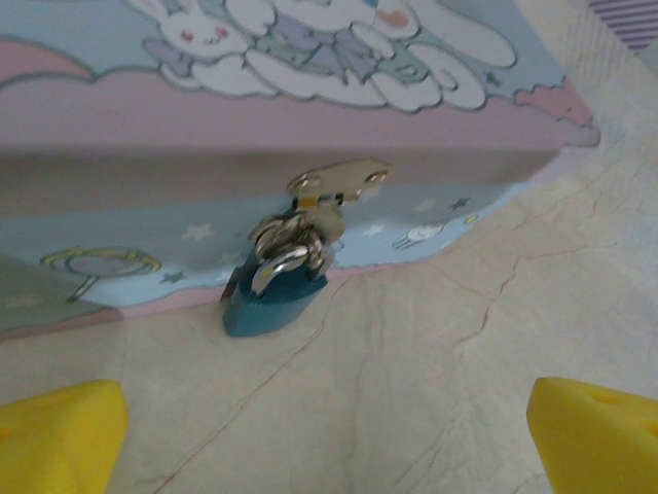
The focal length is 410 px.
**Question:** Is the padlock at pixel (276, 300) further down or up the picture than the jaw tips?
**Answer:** Up

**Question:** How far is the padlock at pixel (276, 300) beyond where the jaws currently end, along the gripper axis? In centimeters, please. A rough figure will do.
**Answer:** 2 cm

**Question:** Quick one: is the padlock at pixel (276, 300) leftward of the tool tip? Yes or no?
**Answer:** Yes

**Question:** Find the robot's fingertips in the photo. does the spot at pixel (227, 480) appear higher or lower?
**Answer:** Lower

